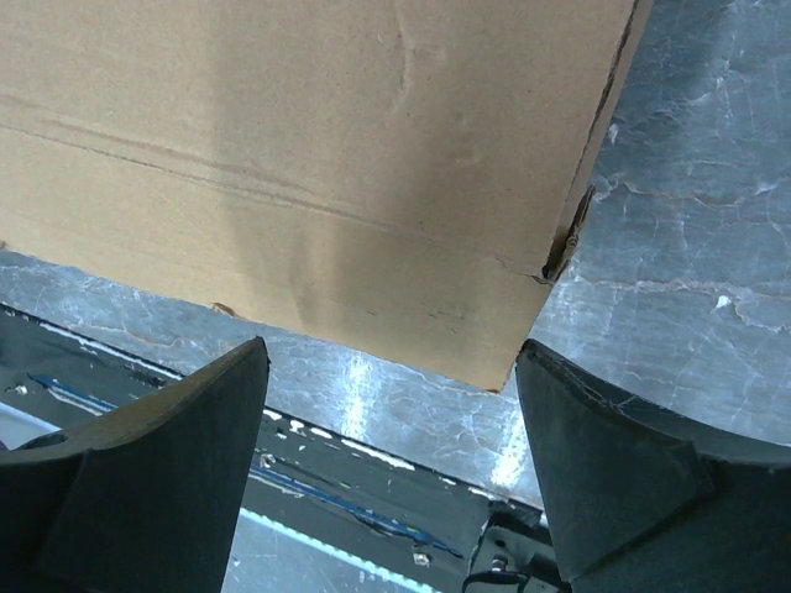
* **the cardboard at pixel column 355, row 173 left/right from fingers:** left by 0.8 cm
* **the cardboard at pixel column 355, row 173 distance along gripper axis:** 1.4 cm
